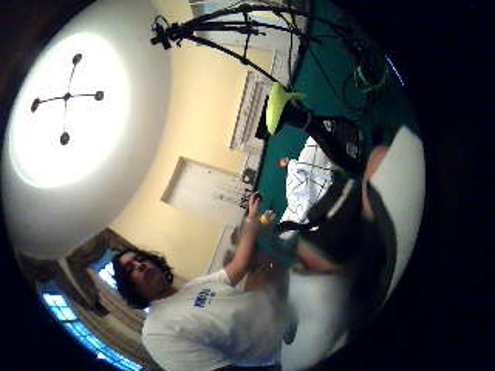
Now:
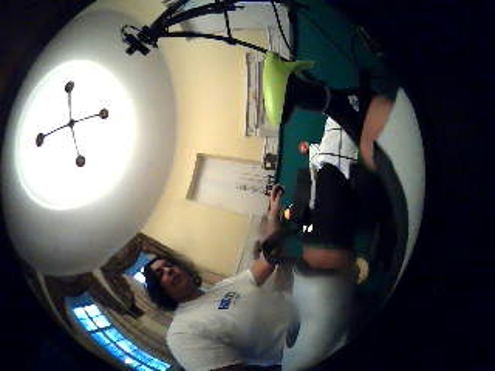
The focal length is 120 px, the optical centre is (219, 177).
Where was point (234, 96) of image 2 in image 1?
[226, 108]
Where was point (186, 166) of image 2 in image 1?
[166, 166]
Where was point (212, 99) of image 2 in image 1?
[205, 107]
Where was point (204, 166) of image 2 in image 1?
[184, 170]
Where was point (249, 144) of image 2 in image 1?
[232, 156]
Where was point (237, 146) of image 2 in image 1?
[220, 156]
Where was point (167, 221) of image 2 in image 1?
[138, 220]
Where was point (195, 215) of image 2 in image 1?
[168, 218]
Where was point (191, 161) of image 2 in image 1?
[172, 163]
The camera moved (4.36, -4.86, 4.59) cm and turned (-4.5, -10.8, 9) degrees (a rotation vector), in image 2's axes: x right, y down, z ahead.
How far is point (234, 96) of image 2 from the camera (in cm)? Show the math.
Same point in image 1: (226, 108)
Lens distortion: too large to triangulate
Estimated depth ≈ 269.3 cm
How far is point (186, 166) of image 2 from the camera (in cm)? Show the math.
Same point in image 1: (166, 166)
Lens distortion: small
With the camera's turn undone = (166, 166) rotated by (4.5, 10.8, -9) degrees = (189, 164)
Parallax in x = 189 - 186 = 3 px, too small to triangulate
Estimated depth ≈ 405.0 cm
